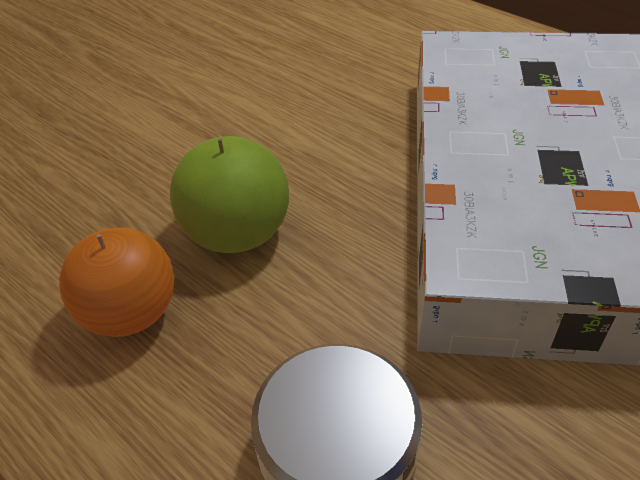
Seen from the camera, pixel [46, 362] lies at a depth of 385 mm.
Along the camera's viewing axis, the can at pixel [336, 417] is 315 mm out.
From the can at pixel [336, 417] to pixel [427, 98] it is 248 mm.
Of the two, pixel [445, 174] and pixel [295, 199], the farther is pixel [295, 199].
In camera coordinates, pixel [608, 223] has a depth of 370 mm.
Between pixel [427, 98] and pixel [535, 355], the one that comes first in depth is pixel [535, 355].
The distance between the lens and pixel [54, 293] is 421 mm.
